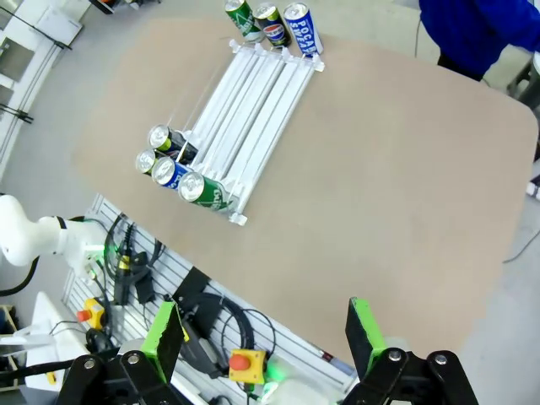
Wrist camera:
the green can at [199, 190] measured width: 4.7 centimetres
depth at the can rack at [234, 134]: 63.7 centimetres
